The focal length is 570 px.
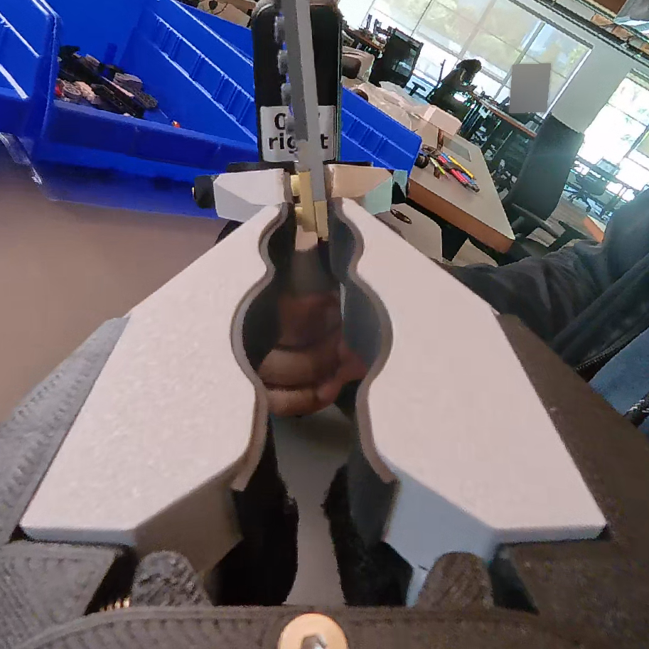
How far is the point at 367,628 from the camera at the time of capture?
2.18 inches

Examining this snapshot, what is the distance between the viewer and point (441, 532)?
0.070 metres

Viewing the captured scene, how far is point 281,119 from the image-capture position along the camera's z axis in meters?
0.287

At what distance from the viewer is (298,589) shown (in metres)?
0.243

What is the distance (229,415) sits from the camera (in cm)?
7.9

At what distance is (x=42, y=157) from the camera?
1.267 ft

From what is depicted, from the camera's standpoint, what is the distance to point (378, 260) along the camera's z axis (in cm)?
10.8

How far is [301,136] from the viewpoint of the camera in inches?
5.57

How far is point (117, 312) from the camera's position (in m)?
0.314
